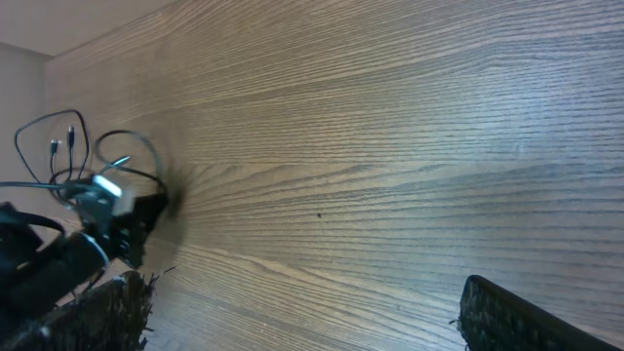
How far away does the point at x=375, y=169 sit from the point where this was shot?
approximately 0.320 m

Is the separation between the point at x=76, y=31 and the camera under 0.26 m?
no

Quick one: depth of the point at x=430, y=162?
approximately 0.291 m

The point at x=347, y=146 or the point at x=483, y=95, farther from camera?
the point at x=347, y=146

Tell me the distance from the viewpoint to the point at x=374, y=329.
approximately 0.324 m

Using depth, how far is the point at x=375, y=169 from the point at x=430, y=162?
approximately 0.053 m

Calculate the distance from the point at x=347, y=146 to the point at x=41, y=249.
approximately 0.372 m

